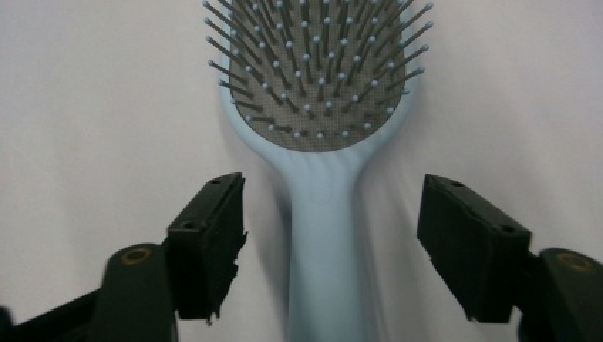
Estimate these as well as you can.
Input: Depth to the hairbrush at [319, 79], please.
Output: 4.0 inches.
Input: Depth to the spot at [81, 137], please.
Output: 5.1 inches.
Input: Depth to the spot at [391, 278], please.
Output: 4.5 inches.
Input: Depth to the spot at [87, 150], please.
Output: 5.1 inches.
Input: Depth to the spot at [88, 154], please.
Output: 5.1 inches.
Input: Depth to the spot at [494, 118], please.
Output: 4.8 inches.
